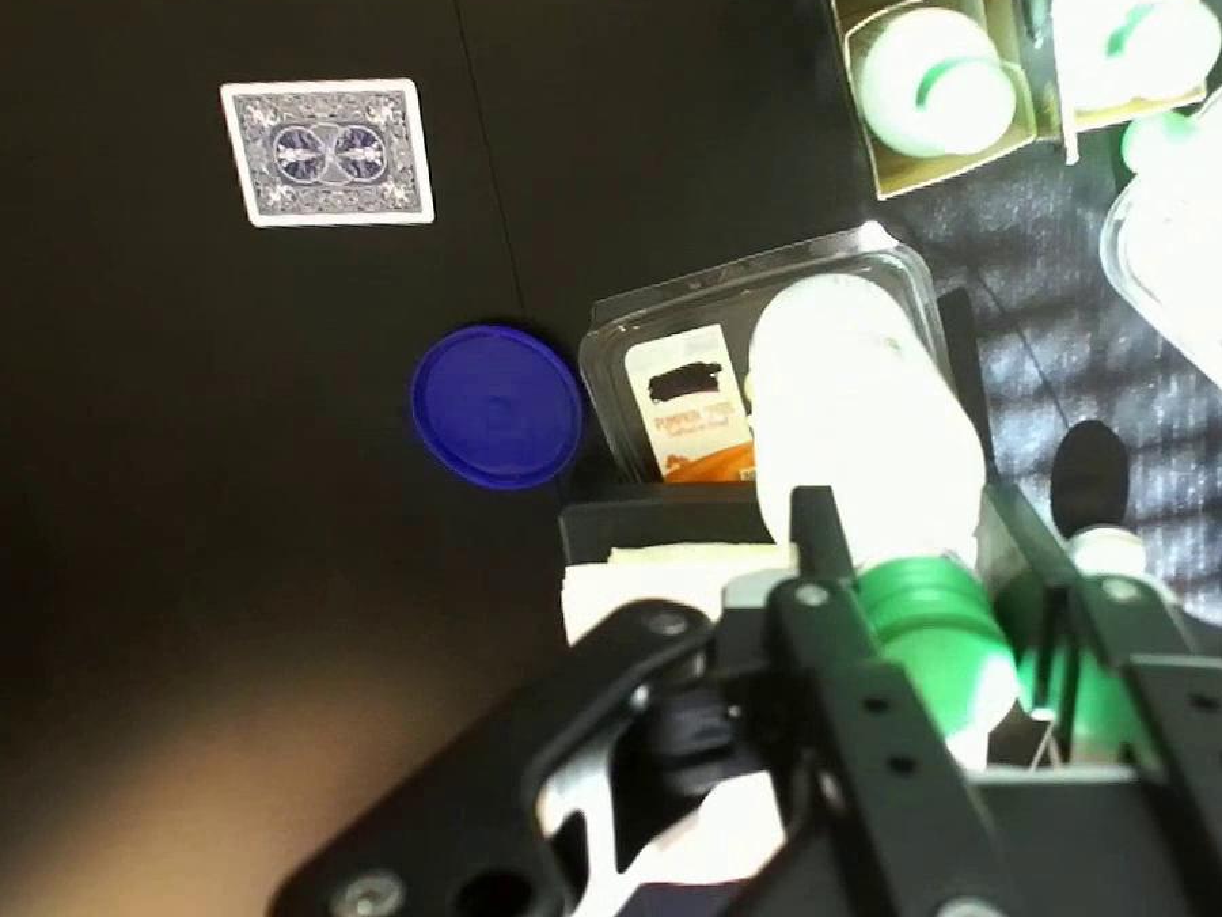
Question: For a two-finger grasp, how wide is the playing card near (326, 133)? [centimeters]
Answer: About 9.0 centimeters.

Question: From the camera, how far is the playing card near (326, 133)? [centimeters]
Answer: Somewhere near 45.8 centimeters.

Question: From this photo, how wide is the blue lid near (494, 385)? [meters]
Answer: Close to 0.088 meters.

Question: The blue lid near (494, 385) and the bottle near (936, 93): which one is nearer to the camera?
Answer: The bottle.

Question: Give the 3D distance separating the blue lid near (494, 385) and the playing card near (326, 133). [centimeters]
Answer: Estimated: 13.9 centimeters.

